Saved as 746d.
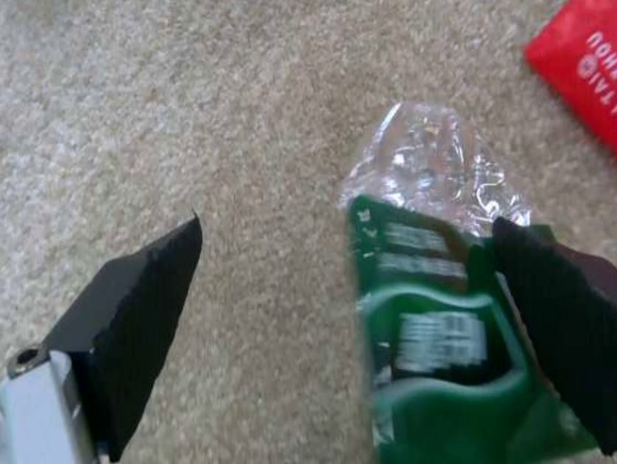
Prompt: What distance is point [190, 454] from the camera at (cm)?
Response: around 13.3 centimeters

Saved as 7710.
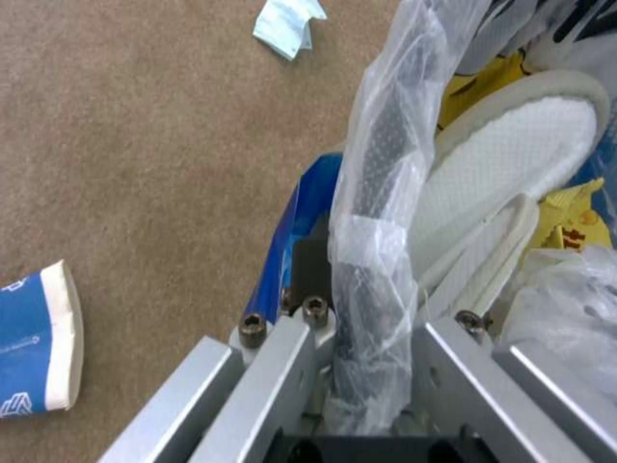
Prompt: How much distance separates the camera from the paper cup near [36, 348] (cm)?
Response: around 31.4 centimeters

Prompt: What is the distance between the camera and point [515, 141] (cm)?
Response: around 14.8 centimeters

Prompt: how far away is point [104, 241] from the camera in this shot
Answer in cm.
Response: around 38.1 centimeters

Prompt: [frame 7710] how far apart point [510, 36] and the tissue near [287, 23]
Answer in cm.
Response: around 42.8 centimeters

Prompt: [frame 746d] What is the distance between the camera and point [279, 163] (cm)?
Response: around 15.6 centimeters

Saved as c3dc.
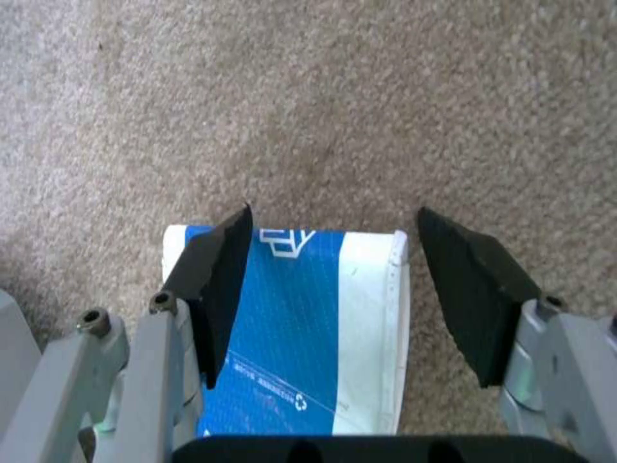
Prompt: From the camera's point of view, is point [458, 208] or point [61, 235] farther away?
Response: point [61, 235]

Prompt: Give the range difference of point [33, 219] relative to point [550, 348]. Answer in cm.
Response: around 17.3 centimeters

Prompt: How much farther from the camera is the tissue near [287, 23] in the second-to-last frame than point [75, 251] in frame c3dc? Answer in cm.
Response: 27.7 centimeters

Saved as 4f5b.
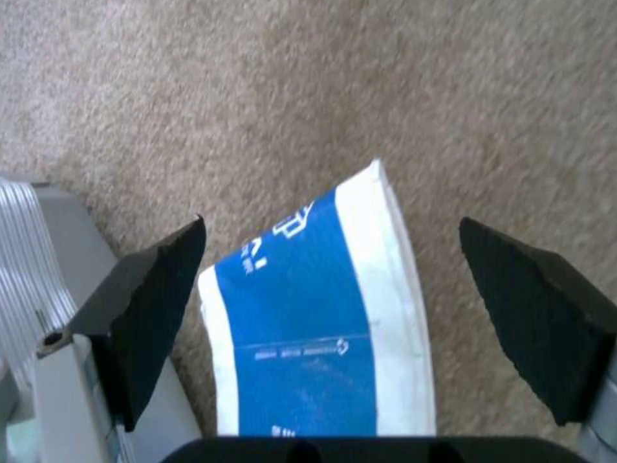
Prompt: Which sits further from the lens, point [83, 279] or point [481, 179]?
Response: point [83, 279]

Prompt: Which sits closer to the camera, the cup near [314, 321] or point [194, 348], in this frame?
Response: the cup near [314, 321]

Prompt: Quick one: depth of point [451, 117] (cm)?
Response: around 14.9 centimeters

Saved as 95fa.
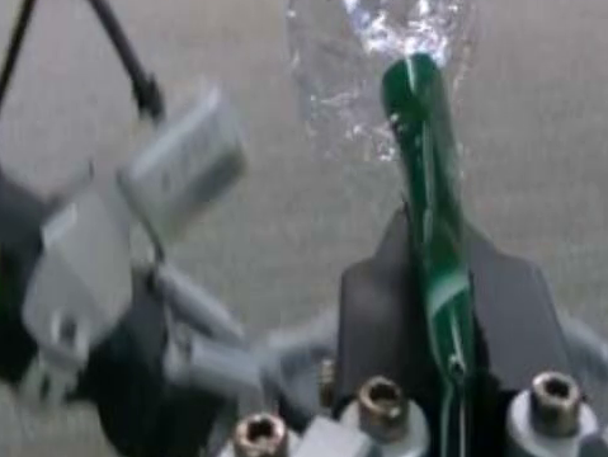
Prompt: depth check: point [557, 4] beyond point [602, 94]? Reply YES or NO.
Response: YES

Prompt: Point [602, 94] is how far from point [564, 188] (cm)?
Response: around 35.1 centimeters

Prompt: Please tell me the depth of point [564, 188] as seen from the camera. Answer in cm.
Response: around 101.5 centimeters

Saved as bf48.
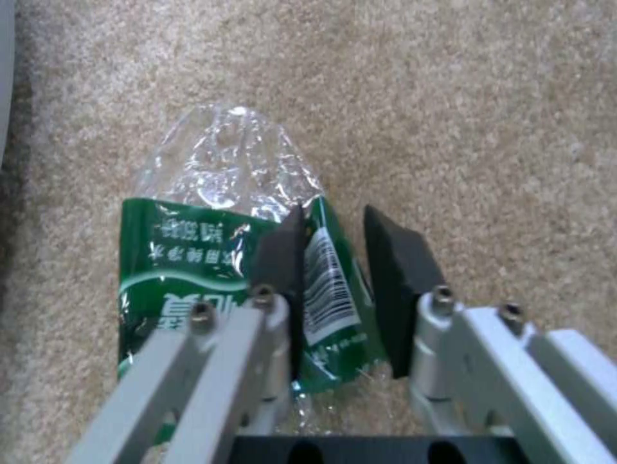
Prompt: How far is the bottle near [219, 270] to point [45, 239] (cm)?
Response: around 12.5 centimeters

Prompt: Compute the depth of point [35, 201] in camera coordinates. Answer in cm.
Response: around 18.5 centimeters

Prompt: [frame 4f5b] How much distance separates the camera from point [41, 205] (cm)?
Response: around 18.0 centimeters

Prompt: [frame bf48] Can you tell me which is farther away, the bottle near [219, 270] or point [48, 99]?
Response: point [48, 99]

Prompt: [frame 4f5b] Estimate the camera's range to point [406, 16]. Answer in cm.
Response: around 15.6 centimeters

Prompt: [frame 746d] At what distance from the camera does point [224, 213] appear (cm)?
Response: around 15.6 centimeters

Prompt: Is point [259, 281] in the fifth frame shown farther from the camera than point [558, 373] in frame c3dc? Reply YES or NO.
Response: YES

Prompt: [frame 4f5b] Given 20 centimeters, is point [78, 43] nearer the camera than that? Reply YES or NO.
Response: NO

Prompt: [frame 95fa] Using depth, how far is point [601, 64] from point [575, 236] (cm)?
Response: around 60.8 centimeters

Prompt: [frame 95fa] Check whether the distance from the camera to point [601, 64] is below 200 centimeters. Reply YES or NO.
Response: YES

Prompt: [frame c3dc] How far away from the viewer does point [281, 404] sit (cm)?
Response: around 14.4 centimeters

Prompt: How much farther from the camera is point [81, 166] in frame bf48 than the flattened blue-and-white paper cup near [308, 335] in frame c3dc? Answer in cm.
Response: 4.9 centimeters

